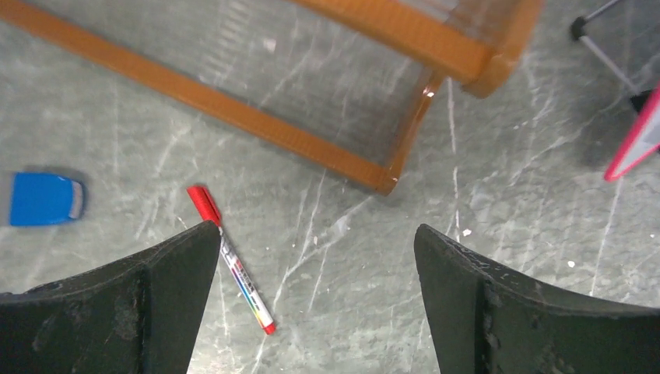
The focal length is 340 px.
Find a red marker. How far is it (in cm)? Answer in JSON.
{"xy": [198, 191], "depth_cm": 28.8}
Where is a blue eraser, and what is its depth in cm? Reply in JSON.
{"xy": [42, 199], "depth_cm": 26.6}
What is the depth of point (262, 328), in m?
0.280
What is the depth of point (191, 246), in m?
0.119
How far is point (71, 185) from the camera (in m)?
0.270
